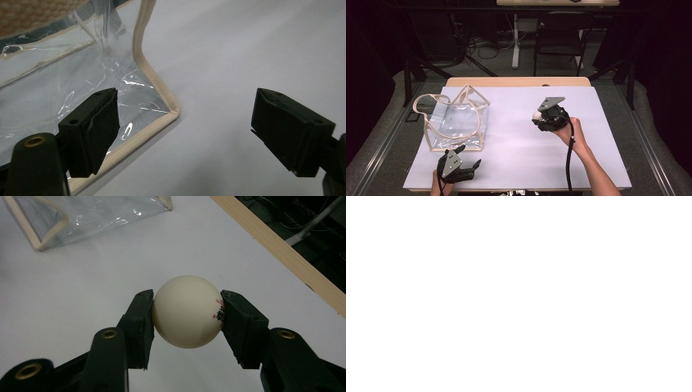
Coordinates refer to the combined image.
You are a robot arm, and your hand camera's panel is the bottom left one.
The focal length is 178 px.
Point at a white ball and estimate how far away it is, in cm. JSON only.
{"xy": [188, 311], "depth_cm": 8.3}
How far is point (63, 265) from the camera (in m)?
0.257
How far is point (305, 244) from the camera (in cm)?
136.0
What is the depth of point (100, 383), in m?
0.049
